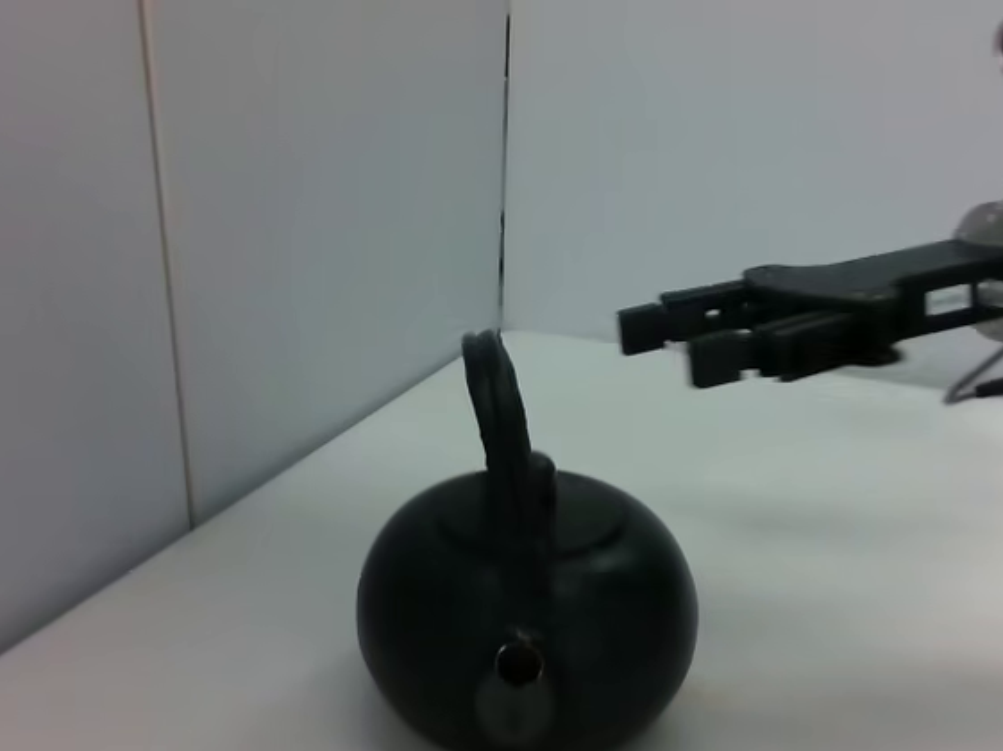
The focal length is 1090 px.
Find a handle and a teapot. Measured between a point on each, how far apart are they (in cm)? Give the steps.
Handle: pixel (505, 421), depth ≈ 35.4 cm
Teapot: pixel (526, 626), depth ≈ 36.8 cm
Gap across the image ≈ 7.0 cm
Depth gap = 36.8 - 35.4 = 1.4 cm
Straight-line distance = sqrt(gap across the image^2 + depth gap^2) = sqrt(7.0^2 + 1.4^2) = 7.1 cm
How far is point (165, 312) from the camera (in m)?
0.540
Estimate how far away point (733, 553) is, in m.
0.565
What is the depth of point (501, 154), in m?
0.857
